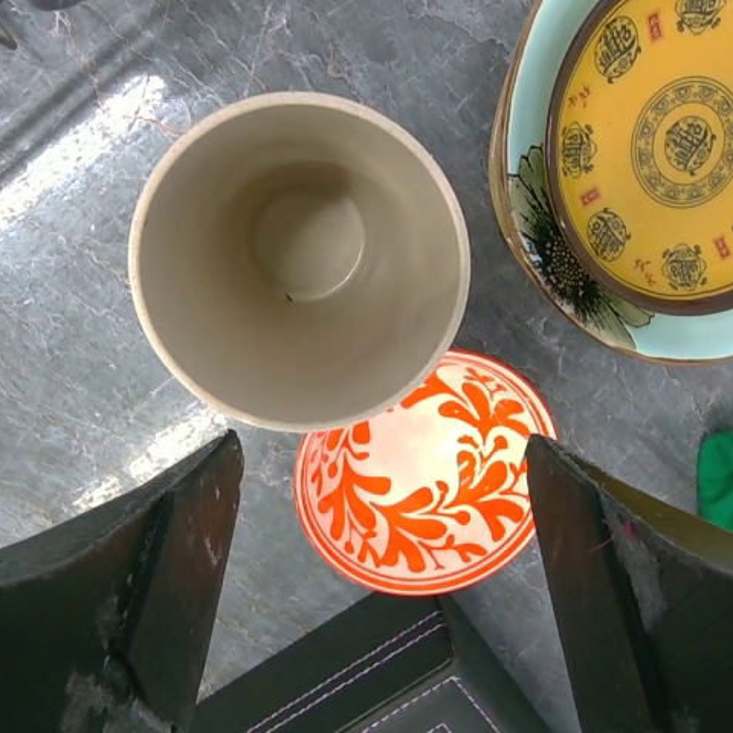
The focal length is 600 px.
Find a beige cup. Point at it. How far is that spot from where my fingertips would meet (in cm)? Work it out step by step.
Where the fingertips would meet: pixel (383, 451), depth ≈ 14.9 cm
Beige cup: pixel (300, 240), depth ≈ 27.5 cm
Forward = object depth - fingertip depth = 27.5 - 14.9 = 12.6 cm
Right of the fingertips ≈ -4.0 cm
Down from the fingertips ≈ -7.9 cm
Distance = √(forward² + right² + down²) = √(12.6² + (-4.0)² + (-7.9)²) = 15.4 cm
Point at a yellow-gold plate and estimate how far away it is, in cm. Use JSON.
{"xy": [710, 129], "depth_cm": 26.3}
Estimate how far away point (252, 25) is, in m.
0.248
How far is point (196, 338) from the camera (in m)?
0.165
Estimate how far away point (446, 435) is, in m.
0.298
